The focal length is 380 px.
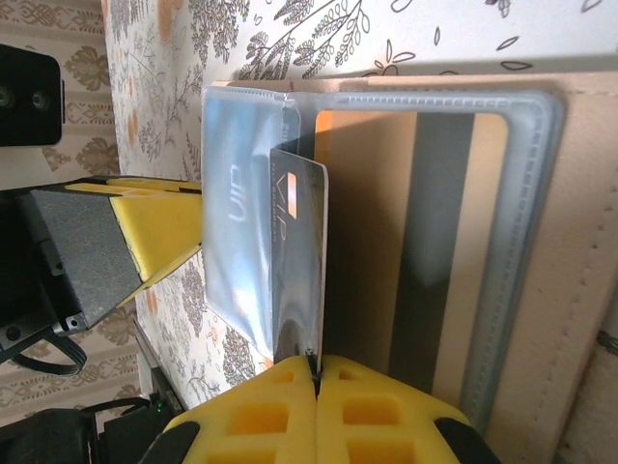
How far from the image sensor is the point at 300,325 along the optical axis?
0.330ft

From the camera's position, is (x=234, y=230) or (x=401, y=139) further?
(x=234, y=230)

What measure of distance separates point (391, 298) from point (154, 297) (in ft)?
1.313

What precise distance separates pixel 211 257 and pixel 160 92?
0.198 meters

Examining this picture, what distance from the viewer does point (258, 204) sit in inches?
5.01

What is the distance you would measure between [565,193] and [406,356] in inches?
1.95

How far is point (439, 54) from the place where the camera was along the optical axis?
0.262 feet

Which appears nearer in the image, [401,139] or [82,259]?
[401,139]

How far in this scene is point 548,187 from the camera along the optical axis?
64mm

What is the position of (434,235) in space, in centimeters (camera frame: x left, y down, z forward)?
(-2.6, 0.1, 8.0)

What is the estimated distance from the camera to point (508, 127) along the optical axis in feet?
0.216

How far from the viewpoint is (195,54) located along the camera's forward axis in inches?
8.46

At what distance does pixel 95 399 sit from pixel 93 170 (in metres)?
0.382

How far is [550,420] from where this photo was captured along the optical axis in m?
0.068

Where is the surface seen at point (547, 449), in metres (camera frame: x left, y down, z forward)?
(-0.043, 0.040, 0.069)

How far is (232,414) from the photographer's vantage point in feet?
0.218

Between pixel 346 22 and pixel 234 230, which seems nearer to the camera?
pixel 346 22

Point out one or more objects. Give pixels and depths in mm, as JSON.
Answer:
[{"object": "raised sleeve", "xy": [238, 222], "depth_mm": 140}, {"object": "dark credit card marked VIP", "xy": [297, 261], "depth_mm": 101}]
